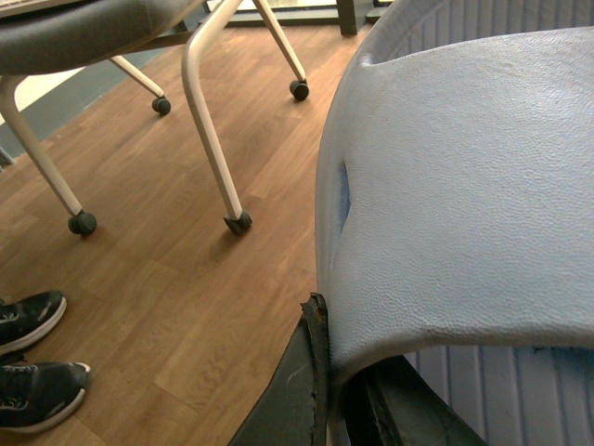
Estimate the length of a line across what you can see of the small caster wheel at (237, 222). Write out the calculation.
Actual size ≈ 4.5 cm
Edges: (230, 227), (249, 217)
Apparent size = √((249 − 230)² + (227 − 217)²) = 21 px
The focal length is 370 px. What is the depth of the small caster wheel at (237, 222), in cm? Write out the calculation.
Depth = focal length × actual size / apparent size = 370 × 4.5 / 21 = 79.3 cm
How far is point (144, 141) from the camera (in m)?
1.135
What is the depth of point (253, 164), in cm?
91.5
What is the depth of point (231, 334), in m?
0.628
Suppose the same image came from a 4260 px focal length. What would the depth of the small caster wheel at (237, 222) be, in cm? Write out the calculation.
Depth = focal length × actual size / apparent size = 4260 × 4.5 / 21 = 912.9 cm
